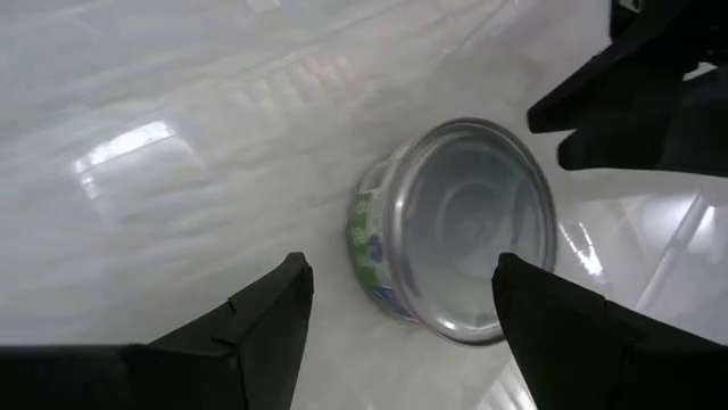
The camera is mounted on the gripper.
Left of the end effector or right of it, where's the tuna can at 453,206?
Right.
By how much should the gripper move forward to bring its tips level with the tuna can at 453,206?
About 2.4 centimetres.
